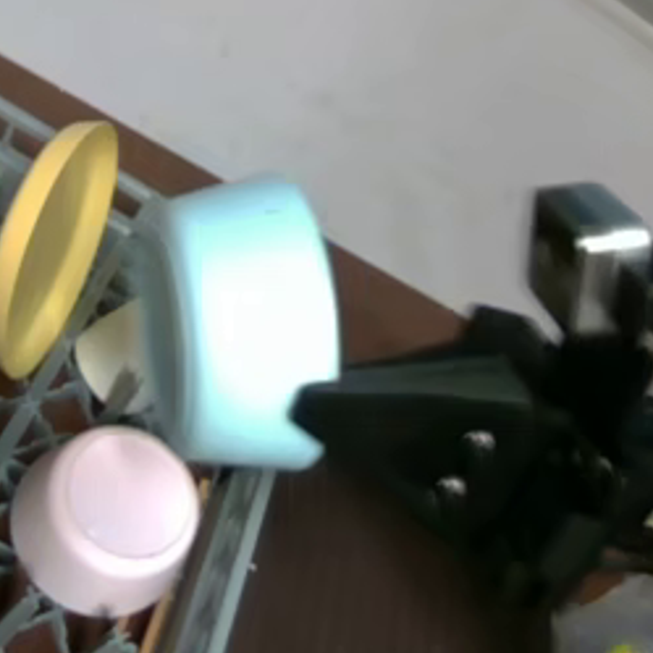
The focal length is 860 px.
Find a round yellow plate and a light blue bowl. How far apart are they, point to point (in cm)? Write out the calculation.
Round yellow plate: pixel (61, 203), depth: about 55.7 cm
Light blue bowl: pixel (237, 274), depth: about 28.6 cm
Gap in the image plane: about 14.0 cm
Depth gap = 55.7 - 28.6 = 27.1 cm
Distance = sqrt(gap in the image plane^2 + depth gap^2) = sqrt(14.0^2 + 27.1^2) = 30.5 cm
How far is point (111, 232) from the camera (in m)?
0.700
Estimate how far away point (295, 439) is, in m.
0.293
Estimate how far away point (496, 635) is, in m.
0.722
